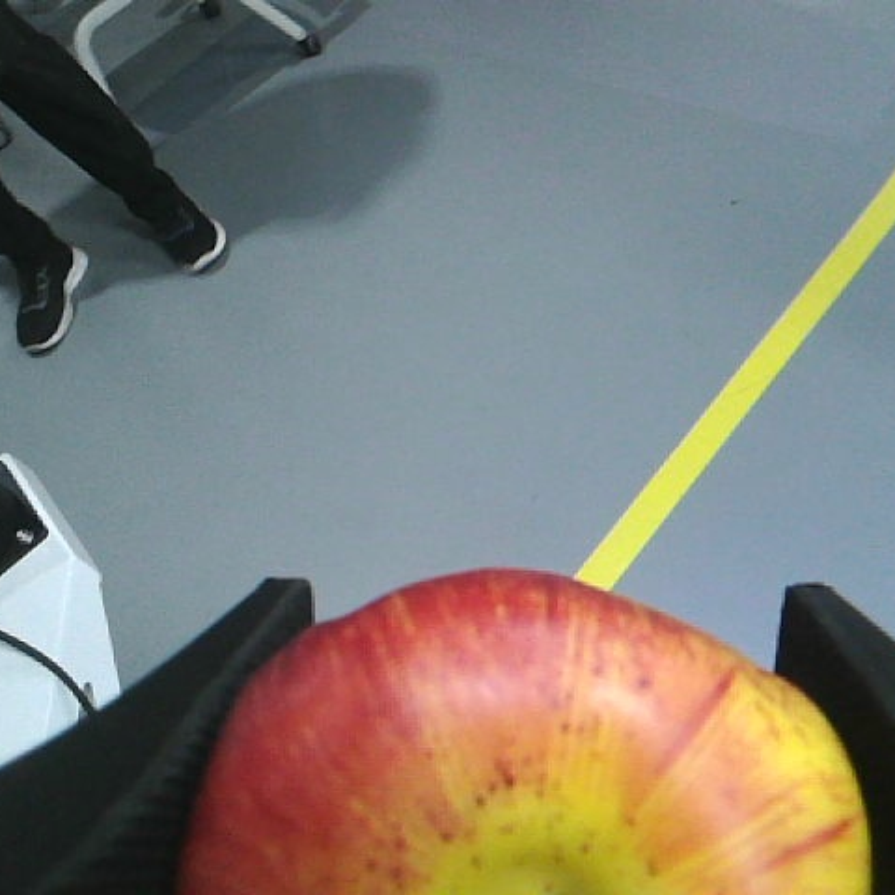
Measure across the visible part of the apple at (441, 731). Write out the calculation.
Real size ≈ 6.1 cm
Opposite edges: (222, 731), (832, 731)
Apparent size = 832 - 222 = 610 px
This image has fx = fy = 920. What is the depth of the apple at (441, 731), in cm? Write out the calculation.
Depth = focal length · real size / apparent size = 920 · 6.1 / 610 = 9.2 cm
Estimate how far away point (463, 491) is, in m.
1.42
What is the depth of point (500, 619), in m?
0.09
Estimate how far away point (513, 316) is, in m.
1.63
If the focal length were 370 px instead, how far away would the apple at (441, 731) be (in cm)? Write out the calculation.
Depth = focal length · real size / apparent size = 370 · 6.1 / 610 = 3.7 cm
